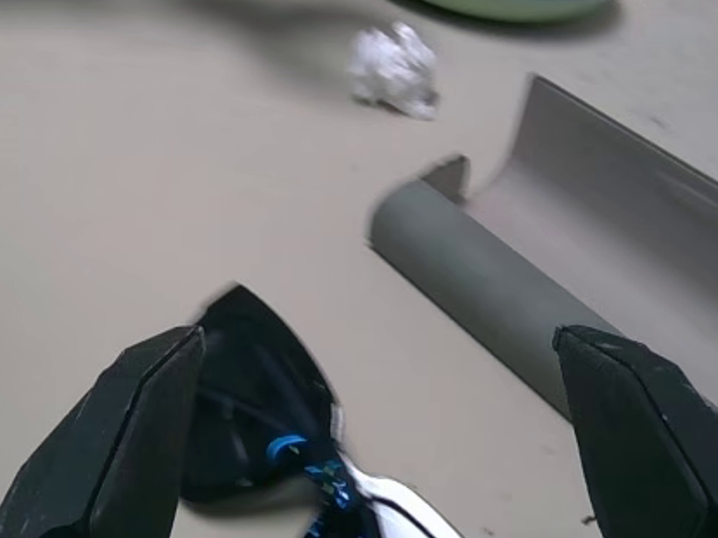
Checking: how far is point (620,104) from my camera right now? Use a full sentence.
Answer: The distance from the camera to point (620,104) is 38.6 centimetres.
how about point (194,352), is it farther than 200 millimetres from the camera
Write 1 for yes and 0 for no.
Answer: 0
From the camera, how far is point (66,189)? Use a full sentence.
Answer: Point (66,189) has a depth from the camera of 25.1 centimetres.
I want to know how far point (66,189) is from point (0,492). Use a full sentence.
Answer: Point (66,189) and point (0,492) are 12.4 centimetres apart.
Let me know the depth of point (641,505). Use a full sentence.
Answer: Along the camera's viewing axis, point (641,505) is 9.5 centimetres out.
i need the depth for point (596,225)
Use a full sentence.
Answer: Point (596,225) lies at roughly 28.4 centimetres from the camera.
